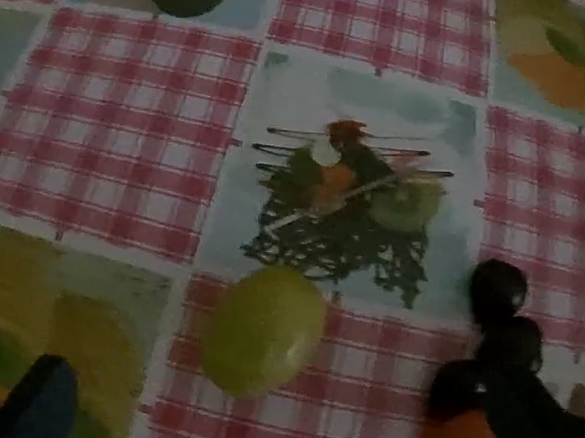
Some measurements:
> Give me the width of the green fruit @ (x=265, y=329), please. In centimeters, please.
That'd be about 3.8 cm.
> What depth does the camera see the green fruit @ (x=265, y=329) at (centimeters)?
The depth is 17.0 cm.
